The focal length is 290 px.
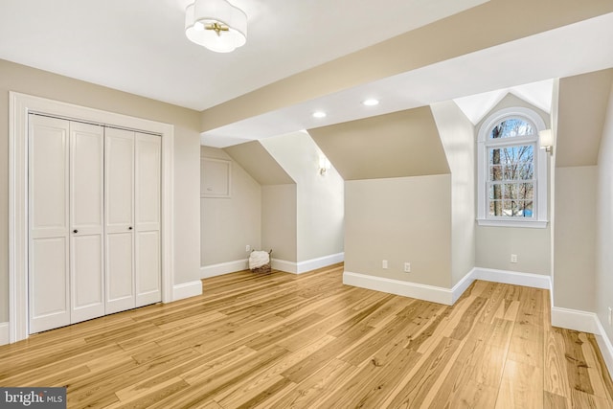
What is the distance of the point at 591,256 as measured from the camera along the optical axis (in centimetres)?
278

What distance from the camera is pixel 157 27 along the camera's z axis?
6.72 feet

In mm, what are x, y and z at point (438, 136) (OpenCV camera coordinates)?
(1456, -752, 3205)

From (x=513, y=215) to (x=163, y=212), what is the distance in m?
5.19

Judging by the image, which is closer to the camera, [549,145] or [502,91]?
[549,145]

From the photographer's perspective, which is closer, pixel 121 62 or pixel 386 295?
pixel 121 62

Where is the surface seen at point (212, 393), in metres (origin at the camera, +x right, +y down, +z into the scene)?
(-0.63, 1.26, 1.94)

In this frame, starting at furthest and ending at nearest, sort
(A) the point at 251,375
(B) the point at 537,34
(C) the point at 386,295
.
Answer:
(C) the point at 386,295 > (A) the point at 251,375 > (B) the point at 537,34

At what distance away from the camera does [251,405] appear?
5.97 feet

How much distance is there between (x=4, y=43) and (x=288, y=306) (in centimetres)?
357

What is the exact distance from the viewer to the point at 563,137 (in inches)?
101

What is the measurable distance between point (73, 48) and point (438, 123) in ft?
11.2

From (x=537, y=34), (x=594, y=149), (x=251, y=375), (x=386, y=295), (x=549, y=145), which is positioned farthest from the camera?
(x=386, y=295)

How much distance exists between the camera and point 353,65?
2.36m

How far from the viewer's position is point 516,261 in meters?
4.46

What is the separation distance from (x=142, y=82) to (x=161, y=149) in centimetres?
86

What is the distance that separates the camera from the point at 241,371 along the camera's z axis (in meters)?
2.19

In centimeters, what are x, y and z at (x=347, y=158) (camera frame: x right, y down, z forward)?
(58, -65, 413)

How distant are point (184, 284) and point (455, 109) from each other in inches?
167

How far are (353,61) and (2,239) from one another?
3.43 metres

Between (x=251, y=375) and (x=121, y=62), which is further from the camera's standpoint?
(x=121, y=62)

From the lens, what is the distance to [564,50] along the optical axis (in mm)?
1743

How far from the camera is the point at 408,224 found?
397 centimetres
